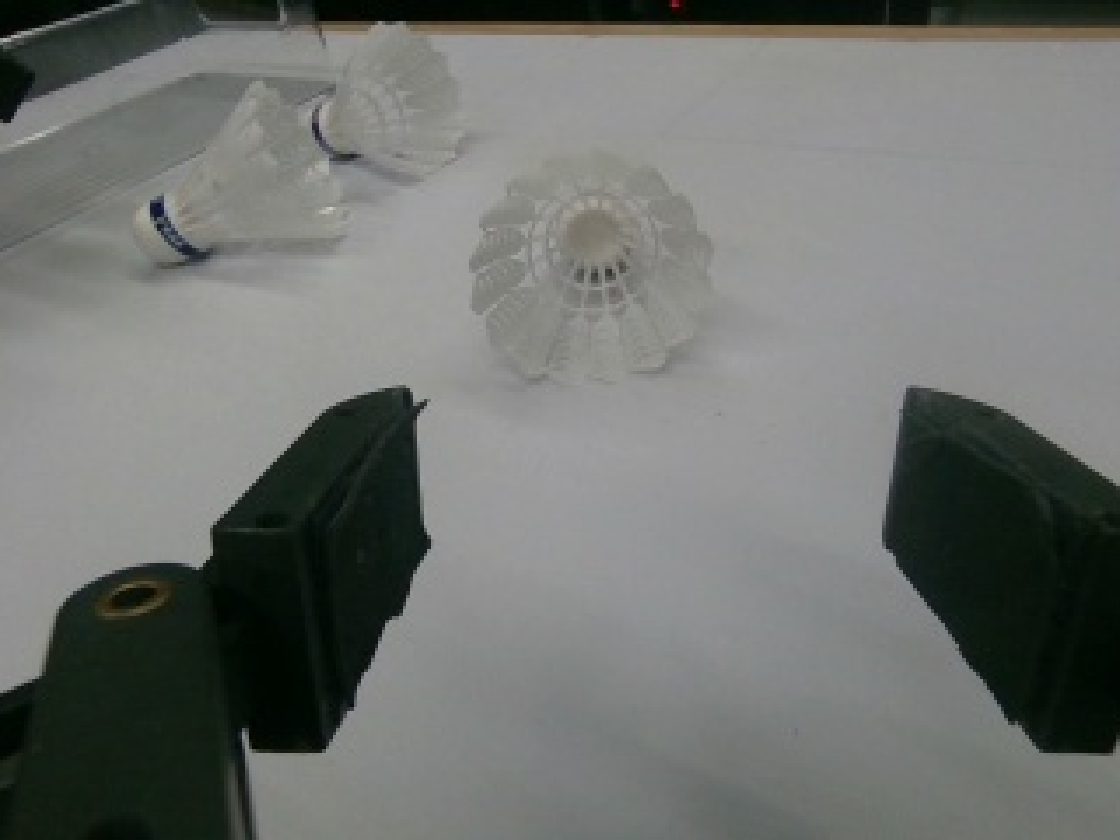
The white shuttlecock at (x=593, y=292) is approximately 64 mm in width.
